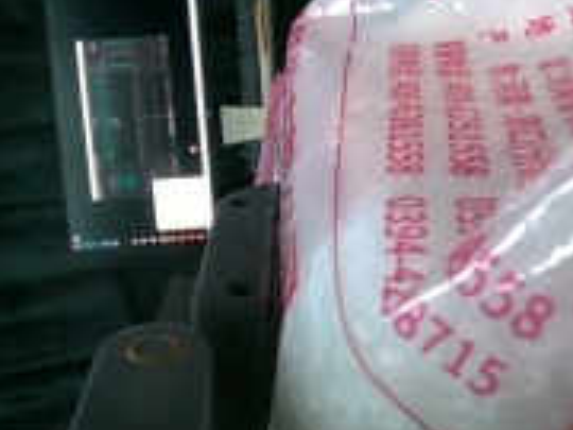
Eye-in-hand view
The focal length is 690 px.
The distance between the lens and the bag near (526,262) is 0.06 metres.
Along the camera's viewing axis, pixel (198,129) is 2.02 metres out.
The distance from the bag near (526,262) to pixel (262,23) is 1.51 metres.
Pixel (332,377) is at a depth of 0.07 metres.
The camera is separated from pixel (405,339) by 0.07 metres.
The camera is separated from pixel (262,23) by 1.51 metres.
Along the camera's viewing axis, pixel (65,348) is 2.38 metres out.
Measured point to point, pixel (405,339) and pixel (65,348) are 2.48 metres apart.
